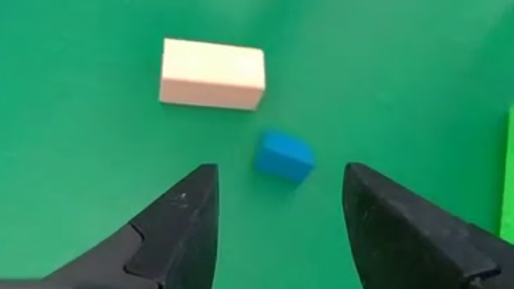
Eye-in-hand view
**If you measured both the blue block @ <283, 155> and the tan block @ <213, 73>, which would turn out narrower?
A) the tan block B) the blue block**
B

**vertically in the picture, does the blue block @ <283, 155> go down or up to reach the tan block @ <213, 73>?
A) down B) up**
B

